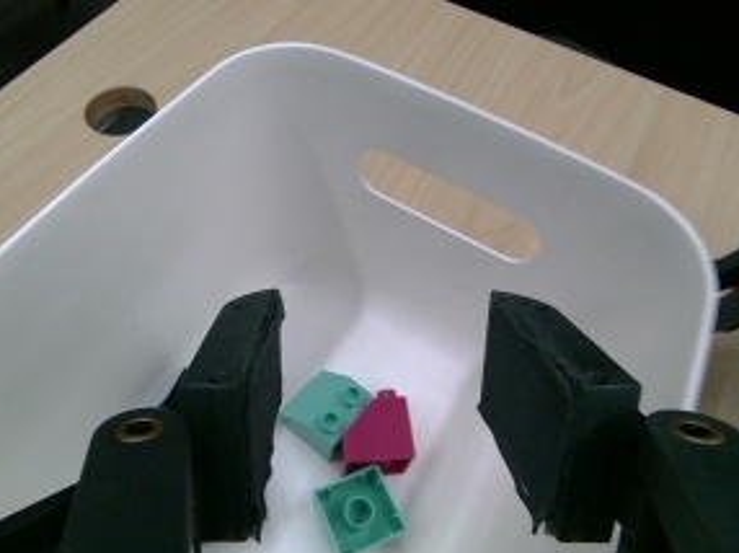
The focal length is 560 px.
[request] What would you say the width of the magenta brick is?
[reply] 2.9cm
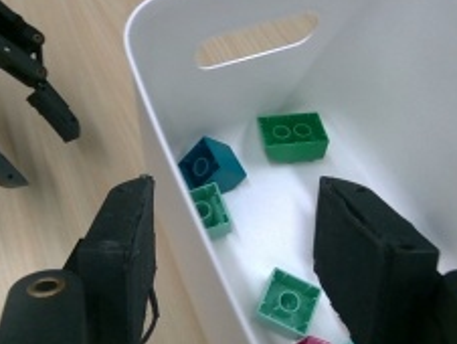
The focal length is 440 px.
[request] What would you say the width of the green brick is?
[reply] 4.6cm
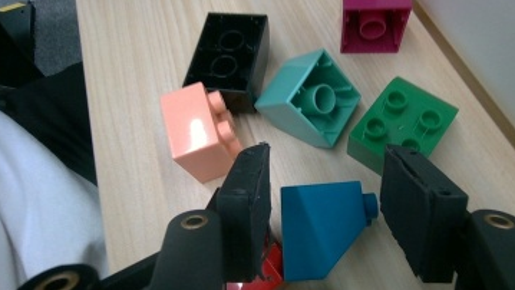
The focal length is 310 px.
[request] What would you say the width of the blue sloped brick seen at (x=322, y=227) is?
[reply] 2.6cm
